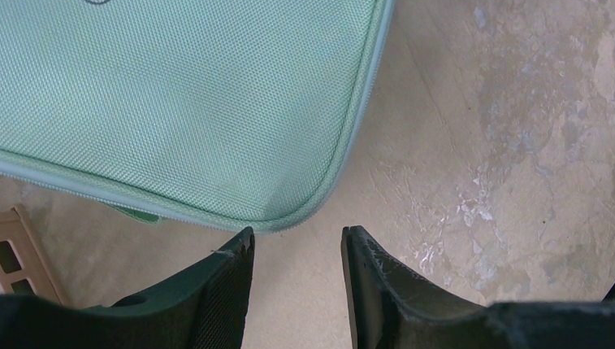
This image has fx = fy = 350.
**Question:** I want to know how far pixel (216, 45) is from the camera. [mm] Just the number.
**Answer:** 168

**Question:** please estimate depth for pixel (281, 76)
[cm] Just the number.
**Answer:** 17.1

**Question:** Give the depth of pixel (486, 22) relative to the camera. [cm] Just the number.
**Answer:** 25.8

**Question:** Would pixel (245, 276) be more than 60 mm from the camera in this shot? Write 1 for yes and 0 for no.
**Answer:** 1

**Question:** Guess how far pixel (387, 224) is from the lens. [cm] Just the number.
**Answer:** 25.5

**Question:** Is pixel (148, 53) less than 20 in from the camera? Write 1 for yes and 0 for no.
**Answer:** 1

